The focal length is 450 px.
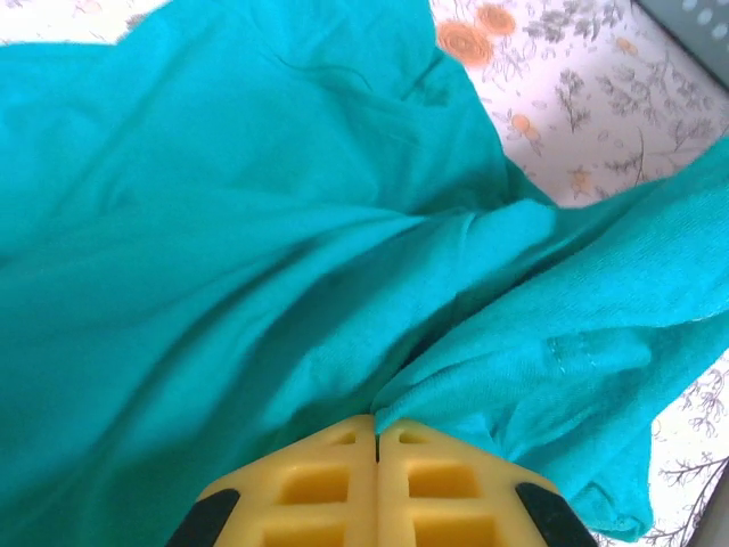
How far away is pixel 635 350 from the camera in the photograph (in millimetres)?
97

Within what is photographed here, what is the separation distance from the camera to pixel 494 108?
26.1 centimetres

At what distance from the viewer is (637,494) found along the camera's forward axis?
12.6cm

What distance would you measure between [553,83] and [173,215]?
0.839 ft

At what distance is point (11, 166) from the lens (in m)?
0.17

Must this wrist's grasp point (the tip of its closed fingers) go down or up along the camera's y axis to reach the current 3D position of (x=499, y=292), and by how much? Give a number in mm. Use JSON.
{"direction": "up", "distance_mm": 30}

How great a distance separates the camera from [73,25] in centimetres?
21.1

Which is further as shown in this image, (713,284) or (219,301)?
(219,301)

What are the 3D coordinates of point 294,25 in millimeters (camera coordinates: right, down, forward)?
(-38, -128, 226)

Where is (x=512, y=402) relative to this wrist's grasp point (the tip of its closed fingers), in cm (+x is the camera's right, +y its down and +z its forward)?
(3.0, -0.6, 0.3)

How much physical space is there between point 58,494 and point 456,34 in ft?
0.98

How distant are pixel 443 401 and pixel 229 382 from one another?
0.06 metres

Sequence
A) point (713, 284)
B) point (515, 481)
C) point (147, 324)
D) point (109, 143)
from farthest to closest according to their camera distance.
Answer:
1. point (109, 143)
2. point (147, 324)
3. point (713, 284)
4. point (515, 481)

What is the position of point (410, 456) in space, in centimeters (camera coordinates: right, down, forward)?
(0.7, 3.0, 7.3)

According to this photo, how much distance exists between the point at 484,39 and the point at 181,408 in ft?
0.92

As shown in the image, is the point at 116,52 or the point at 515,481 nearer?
the point at 515,481

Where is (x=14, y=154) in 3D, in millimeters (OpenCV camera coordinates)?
(-135, -46, 167)

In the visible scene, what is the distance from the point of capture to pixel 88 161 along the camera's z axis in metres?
0.17

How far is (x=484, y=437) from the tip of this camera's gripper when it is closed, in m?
0.02

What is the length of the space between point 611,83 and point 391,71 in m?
0.17

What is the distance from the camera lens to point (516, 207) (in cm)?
10.7

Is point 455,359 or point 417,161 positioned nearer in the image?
point 455,359

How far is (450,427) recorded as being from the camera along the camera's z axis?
0.09 meters

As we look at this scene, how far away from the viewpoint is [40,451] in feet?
0.37

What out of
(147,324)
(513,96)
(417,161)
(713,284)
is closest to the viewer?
(713,284)

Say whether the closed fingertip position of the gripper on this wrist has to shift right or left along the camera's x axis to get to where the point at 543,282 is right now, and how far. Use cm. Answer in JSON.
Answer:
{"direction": "right", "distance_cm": 3.4}
